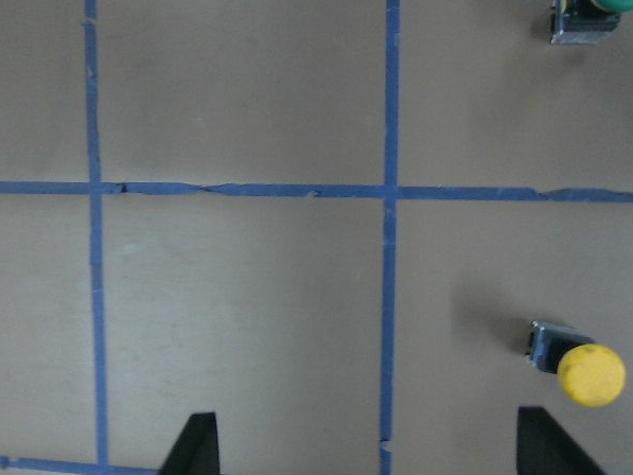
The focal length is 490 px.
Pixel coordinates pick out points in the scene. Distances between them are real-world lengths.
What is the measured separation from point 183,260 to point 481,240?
23.3 cm

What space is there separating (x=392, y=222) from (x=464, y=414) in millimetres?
159

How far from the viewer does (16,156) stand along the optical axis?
412 mm

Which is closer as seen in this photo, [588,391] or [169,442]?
[588,391]

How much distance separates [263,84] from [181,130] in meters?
0.074

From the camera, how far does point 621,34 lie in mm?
345

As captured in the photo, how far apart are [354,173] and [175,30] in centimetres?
17.8

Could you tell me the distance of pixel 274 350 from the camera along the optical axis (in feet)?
1.292

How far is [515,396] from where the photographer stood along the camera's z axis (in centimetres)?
37.1

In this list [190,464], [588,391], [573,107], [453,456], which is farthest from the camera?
[453,456]

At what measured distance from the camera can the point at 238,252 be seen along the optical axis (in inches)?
15.46

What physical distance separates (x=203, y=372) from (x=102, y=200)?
0.162m

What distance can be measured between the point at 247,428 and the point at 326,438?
6.5cm

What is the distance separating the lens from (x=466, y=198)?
36.7 cm

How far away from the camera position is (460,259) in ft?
1.214

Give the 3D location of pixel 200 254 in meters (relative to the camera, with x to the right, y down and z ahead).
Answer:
(-0.092, 0.014, 0.397)

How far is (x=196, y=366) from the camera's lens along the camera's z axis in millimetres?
403

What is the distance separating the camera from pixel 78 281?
1.351ft

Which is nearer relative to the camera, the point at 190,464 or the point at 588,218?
the point at 190,464

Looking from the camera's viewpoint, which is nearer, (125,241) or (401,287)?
(401,287)

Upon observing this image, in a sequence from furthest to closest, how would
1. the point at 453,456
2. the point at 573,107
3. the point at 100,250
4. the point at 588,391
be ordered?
the point at 100,250, the point at 453,456, the point at 573,107, the point at 588,391

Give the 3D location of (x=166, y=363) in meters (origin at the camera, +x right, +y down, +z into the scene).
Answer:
(-0.123, 0.103, 0.407)

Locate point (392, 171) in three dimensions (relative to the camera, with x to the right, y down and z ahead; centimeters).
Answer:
(5.8, -5.0, 37.2)
